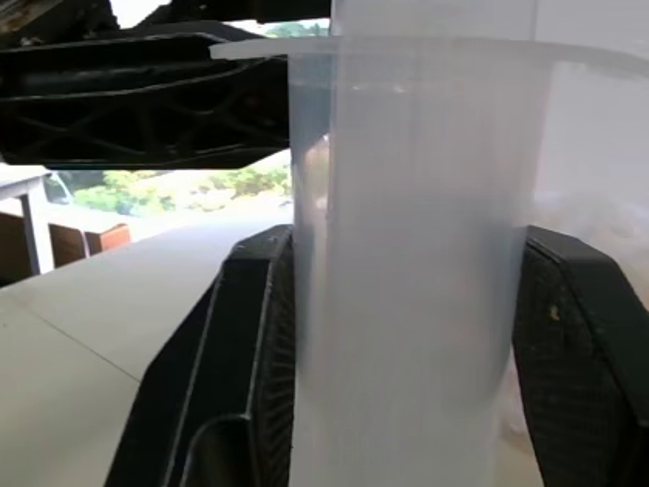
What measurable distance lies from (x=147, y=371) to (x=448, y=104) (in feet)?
0.159

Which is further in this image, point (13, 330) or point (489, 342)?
point (13, 330)

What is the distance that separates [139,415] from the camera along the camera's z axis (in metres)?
0.061

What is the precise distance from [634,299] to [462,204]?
24 millimetres

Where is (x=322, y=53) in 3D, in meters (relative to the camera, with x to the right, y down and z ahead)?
(0.000, -0.025, 0.079)

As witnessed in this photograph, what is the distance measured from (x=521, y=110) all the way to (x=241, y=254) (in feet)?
0.140

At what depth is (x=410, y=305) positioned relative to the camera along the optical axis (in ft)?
0.285

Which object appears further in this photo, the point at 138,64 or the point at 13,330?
the point at 13,330

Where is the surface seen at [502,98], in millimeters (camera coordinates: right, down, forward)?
(23, -19, 79)

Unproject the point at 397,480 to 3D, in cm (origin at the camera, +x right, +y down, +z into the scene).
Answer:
(1.1, 3.6, 9.7)

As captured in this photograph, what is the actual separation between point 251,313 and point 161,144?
0.052 meters

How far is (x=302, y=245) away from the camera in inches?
3.54

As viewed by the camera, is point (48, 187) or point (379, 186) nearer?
point (379, 186)

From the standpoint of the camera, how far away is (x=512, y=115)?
0.081 m

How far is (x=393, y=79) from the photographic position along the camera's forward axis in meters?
0.077

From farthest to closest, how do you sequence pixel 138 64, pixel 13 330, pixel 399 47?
pixel 13 330, pixel 138 64, pixel 399 47

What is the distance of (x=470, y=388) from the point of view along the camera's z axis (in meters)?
0.092

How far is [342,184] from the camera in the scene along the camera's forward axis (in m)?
0.084

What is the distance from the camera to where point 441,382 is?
3.57 inches

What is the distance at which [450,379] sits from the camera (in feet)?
0.297

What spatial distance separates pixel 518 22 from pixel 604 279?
0.035 metres

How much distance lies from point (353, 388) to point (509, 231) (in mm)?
32

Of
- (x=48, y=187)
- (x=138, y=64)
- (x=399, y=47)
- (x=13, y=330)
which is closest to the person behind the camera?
(x=399, y=47)
